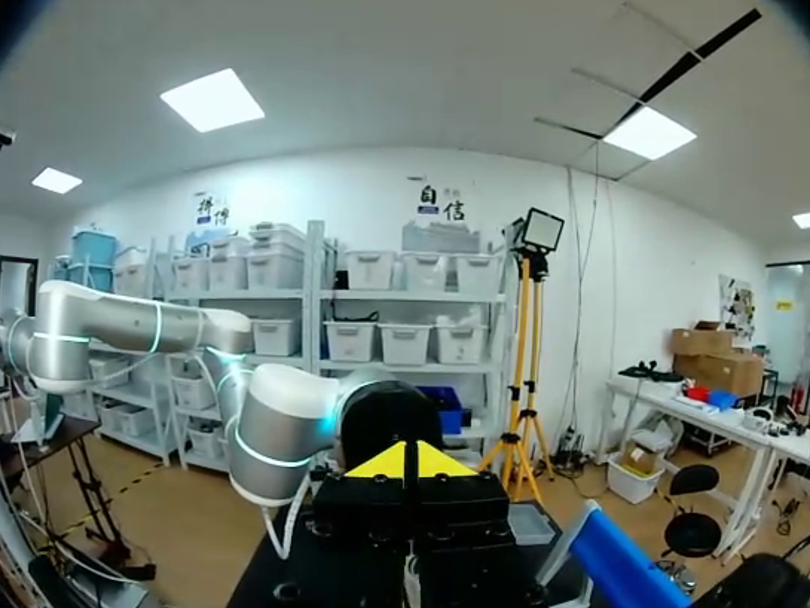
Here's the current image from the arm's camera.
Looking at the picture, what's the actual width of the white box at (405, 341)? 0.25 meters.
Camera distance of the white box at (405, 341)? 1.74 meters.
